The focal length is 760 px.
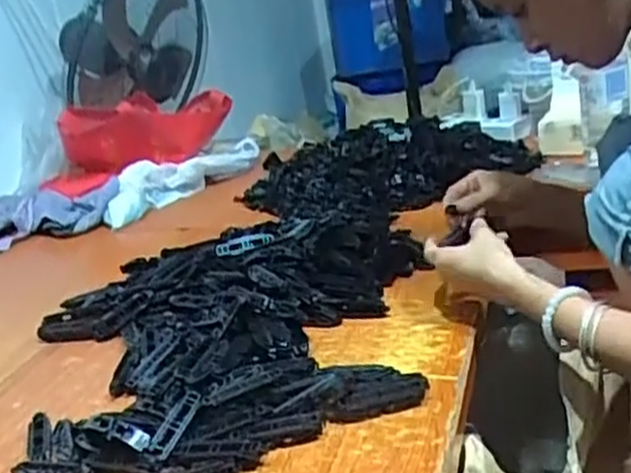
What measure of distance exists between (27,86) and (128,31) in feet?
0.802

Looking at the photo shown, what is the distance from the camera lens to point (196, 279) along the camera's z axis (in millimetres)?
899

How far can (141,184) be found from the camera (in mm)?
1334

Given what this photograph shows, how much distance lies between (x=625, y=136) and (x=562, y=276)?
0.390m

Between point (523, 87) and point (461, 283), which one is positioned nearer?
point (461, 283)

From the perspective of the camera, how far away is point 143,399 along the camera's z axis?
0.690 m

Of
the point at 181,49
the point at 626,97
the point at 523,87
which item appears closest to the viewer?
the point at 626,97

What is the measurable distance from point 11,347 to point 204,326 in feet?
0.838

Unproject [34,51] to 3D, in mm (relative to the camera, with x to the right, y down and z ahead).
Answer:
(-605, -398, 1612)

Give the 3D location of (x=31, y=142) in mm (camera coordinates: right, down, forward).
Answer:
(-558, -184, 1471)

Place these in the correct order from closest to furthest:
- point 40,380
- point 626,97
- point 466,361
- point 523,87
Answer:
point 466,361 < point 40,380 < point 626,97 < point 523,87

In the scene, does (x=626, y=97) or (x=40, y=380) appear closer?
(x=40, y=380)

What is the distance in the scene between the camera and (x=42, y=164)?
1472 mm

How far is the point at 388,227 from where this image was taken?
1.021 m

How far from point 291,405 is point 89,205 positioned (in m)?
0.780

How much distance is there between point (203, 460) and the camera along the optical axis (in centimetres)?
58.9

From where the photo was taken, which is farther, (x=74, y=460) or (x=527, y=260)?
(x=527, y=260)

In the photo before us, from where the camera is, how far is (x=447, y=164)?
1131 mm

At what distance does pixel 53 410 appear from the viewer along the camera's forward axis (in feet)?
2.410

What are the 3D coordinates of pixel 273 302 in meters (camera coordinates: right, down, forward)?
(-0.043, 0.069, 0.780)

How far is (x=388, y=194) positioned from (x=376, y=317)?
0.371 metres

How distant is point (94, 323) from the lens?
88.7 centimetres

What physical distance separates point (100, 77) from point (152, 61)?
12.2 centimetres
